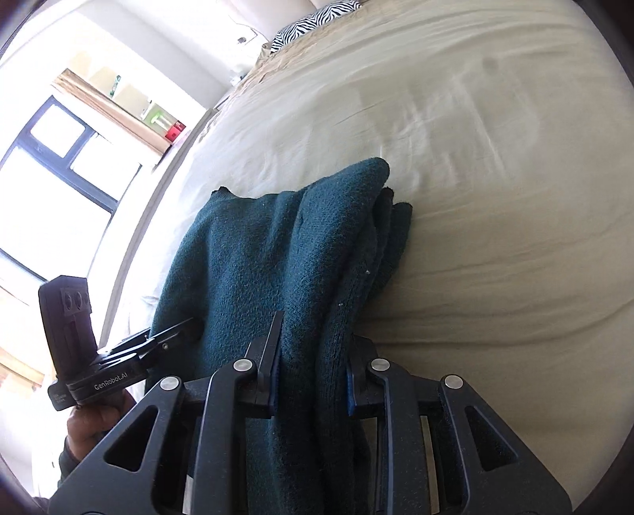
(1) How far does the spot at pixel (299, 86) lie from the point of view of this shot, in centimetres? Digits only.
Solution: 44.2
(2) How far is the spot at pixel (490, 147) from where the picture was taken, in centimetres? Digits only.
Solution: 14.2
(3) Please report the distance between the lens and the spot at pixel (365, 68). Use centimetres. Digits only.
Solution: 31.5
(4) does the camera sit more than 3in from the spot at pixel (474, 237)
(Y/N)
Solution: Y
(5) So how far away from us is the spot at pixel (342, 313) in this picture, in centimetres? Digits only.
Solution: 9.5
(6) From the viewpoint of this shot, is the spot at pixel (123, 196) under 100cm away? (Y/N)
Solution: N
